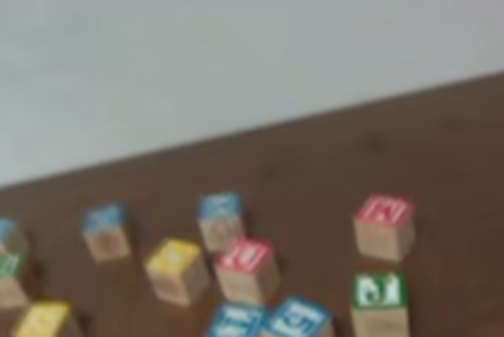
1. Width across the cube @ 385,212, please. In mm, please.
38 millimetres.
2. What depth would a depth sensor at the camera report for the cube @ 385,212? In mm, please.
414 millimetres.
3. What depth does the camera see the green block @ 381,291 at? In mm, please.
357 millimetres.
